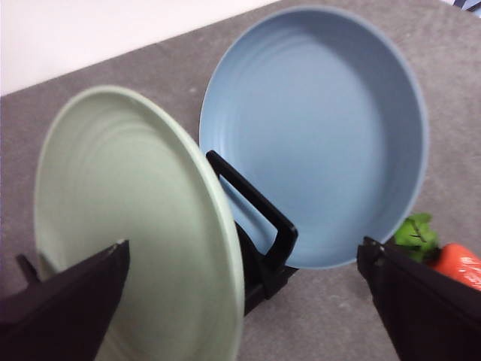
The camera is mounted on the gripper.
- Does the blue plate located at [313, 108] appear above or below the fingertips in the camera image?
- Above
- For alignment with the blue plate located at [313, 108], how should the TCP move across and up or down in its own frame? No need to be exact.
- Right 5cm; up 3cm
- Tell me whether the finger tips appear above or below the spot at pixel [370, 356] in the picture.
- Above
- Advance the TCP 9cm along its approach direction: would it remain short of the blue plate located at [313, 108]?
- Yes
